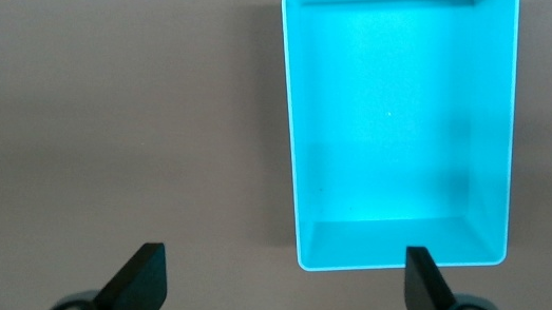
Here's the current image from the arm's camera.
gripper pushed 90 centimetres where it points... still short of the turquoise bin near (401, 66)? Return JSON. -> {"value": false}
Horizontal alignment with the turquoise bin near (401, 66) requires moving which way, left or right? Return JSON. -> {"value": "right"}
